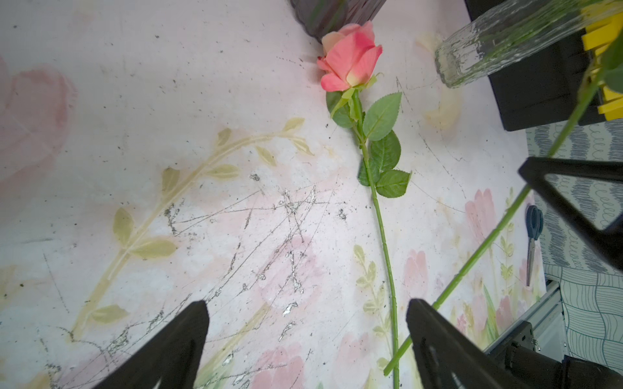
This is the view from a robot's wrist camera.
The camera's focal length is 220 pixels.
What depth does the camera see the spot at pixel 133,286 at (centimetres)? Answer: roughly 16.7 cm
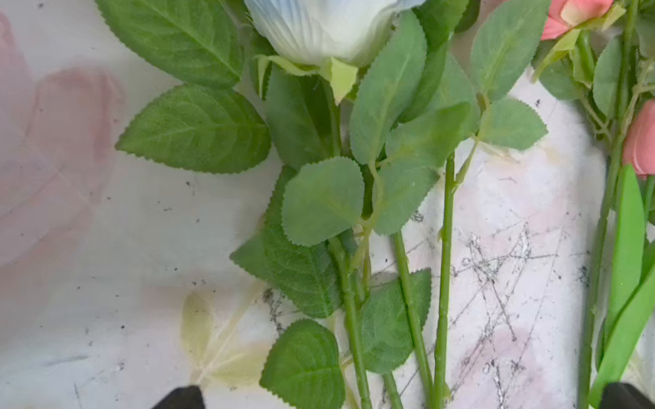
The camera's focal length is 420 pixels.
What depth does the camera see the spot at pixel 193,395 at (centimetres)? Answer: roughly 10.1 cm
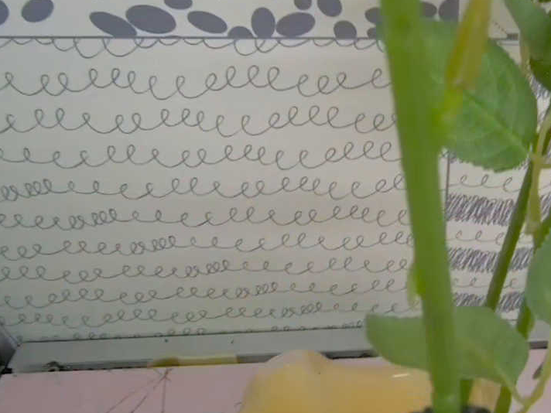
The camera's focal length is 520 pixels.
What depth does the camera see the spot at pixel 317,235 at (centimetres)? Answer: roughly 42.5 cm
